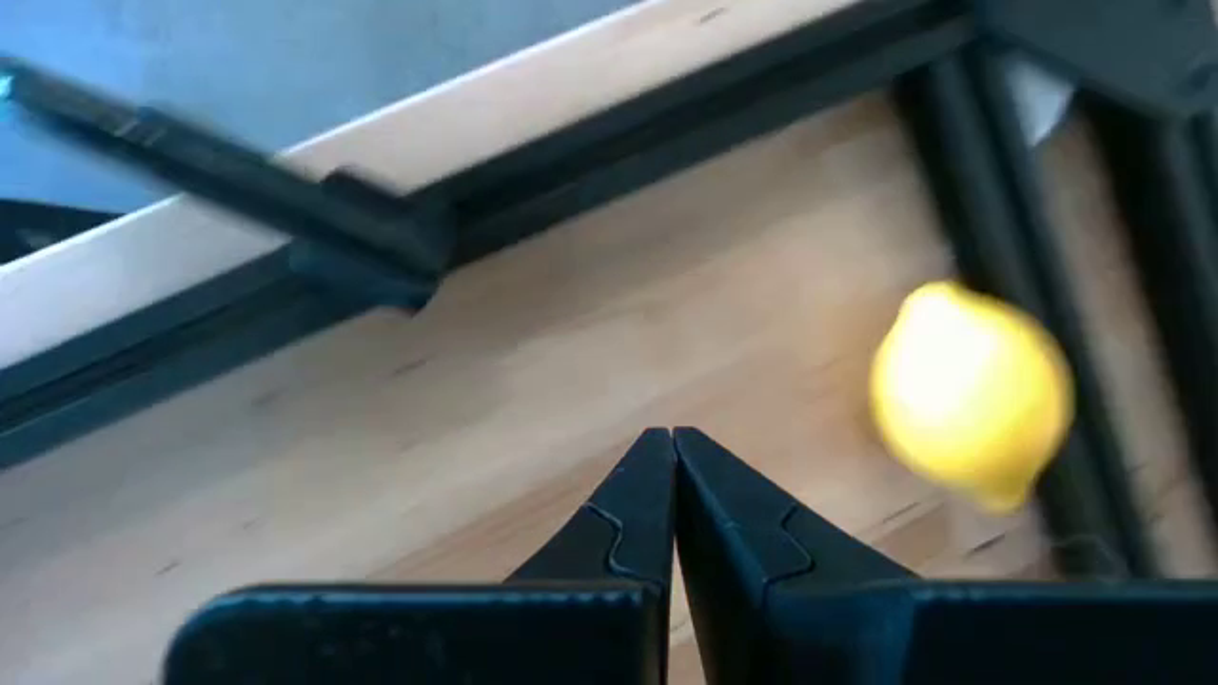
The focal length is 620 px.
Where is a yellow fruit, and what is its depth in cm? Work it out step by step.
Location: (971, 371)
Edge pixels: (880, 347), (1063, 439)
Size in pixels = √((1063 − 880)² + (439 − 347)²) = 205 px
Real size ≈ 4.8 cm
Depth = focal length × real size / size in pixels = 620 × 4.8 / 205 = 14.5 cm
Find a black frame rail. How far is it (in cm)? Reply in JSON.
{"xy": [370, 255], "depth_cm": 12.7}
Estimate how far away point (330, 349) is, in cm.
15.5
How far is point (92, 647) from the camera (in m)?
0.155
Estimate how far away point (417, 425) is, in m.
0.160
